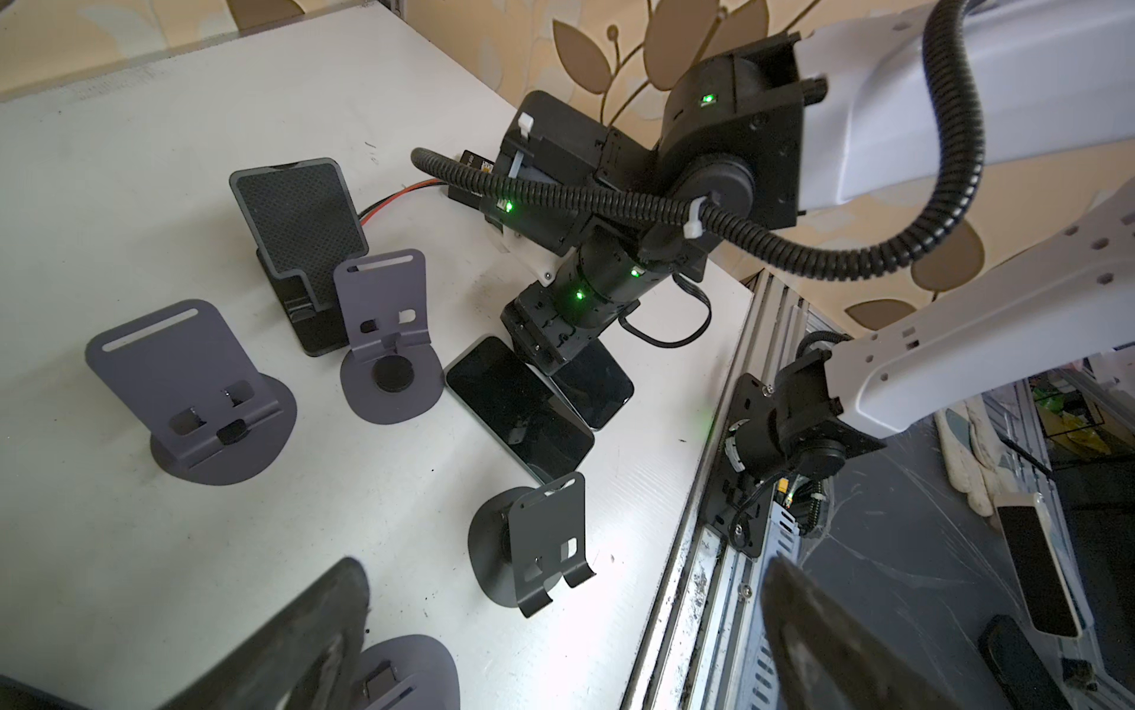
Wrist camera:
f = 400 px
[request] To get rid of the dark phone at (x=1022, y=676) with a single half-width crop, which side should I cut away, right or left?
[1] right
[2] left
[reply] 1
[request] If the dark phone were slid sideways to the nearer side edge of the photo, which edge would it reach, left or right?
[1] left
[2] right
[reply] 2
